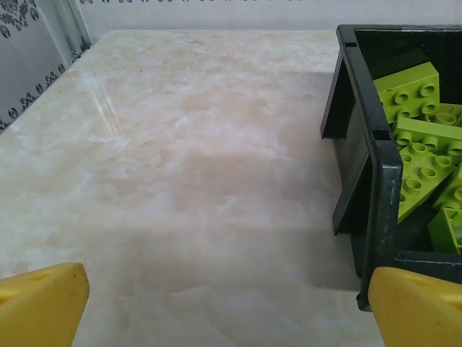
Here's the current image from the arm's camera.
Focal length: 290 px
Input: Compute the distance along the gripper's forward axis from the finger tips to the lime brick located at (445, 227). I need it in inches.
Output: About 2.3 inches along the axis.
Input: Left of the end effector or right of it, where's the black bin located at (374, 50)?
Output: Hmm, right.
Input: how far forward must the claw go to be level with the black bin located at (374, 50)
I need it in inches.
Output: 6.2 inches in the pointing direction.
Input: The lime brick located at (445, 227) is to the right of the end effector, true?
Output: yes
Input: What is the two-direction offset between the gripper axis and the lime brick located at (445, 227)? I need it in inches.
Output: Aligning the claw with the lime brick located at (445, 227) in the gripper frame takes 4.7 inches right and 0.8 inches down.
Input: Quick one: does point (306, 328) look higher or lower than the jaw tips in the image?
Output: Point (306, 328) is lower in the image.
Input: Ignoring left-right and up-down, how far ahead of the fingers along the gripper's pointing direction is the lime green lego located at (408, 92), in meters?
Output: Around 0.141 meters forward.
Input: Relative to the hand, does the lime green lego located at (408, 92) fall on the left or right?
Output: It's right for the lime green lego located at (408, 92).
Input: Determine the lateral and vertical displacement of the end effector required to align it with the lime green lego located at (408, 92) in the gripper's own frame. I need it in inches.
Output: The sideways and vertical offset from the gripper's axis to the lime green lego located at (408, 92) is 5.1 inches right and 1.5 inches up.
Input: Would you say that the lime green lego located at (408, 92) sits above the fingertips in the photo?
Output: Yes.
